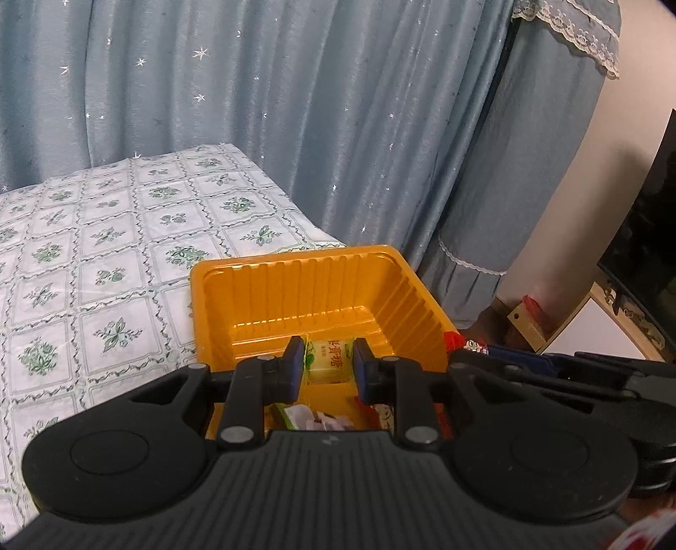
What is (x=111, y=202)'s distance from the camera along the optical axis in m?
0.408

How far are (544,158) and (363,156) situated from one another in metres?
0.659

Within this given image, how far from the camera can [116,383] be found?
8.68 inches

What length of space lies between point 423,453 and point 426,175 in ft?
4.072

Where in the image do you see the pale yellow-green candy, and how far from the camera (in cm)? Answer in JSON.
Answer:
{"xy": [329, 361], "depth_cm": 14.3}

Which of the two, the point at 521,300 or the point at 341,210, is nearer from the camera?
the point at 341,210

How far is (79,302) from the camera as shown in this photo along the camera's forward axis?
0.266 m

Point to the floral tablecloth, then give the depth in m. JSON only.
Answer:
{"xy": [106, 263], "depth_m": 0.318}

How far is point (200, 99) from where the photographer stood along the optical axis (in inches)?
22.39

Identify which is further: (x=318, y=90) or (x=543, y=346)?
(x=543, y=346)

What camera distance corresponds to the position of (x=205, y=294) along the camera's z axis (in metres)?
0.250

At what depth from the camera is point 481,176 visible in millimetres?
1018

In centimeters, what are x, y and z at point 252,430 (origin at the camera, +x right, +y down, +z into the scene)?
(-1.7, 3.6, 6.2)

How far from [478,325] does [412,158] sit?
3.018 feet

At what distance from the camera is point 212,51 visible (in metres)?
0.507

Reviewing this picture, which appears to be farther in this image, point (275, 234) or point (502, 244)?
point (502, 244)

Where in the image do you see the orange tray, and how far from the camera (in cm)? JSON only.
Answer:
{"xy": [426, 304], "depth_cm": 28.6}

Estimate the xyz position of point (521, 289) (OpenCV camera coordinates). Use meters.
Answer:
(0.963, 0.109, 1.366)

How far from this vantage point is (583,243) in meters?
1.065

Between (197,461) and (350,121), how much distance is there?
2.820 feet
